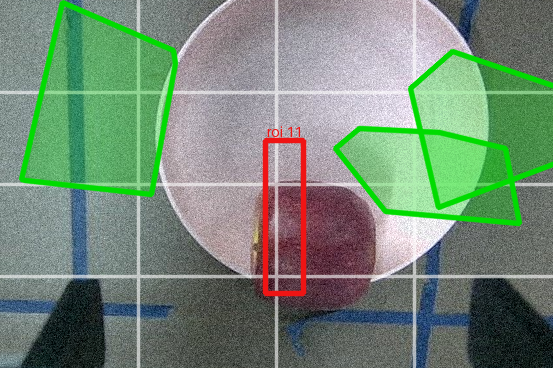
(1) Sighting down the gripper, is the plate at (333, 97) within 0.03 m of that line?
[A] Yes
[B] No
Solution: B
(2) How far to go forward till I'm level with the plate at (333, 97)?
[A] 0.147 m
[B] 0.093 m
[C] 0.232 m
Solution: C
